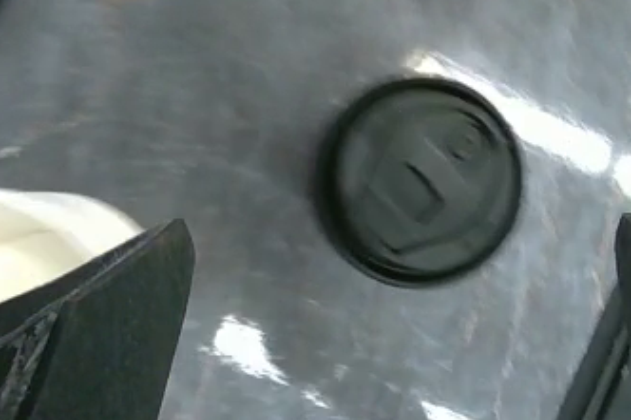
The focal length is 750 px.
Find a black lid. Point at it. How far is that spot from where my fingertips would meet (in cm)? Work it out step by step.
Where the fingertips would meet: at (402, 238), depth: about 14.9 cm
Black lid: at (419, 185), depth: about 29.5 cm
Ahead = object depth - fingertip depth = 29.5 - 14.9 = 14.6 cm
Right of the fingertips: about 0.5 cm
Down from the fingertips: about -0.3 cm
Distance = sqrt(ahead^2 + right^2 + down^2) = sqrt(14.6^2 + 0.5^2 + (-0.3)^2) = 14.6 cm
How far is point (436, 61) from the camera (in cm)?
40.8
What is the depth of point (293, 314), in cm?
38.5
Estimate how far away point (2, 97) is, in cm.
37.0
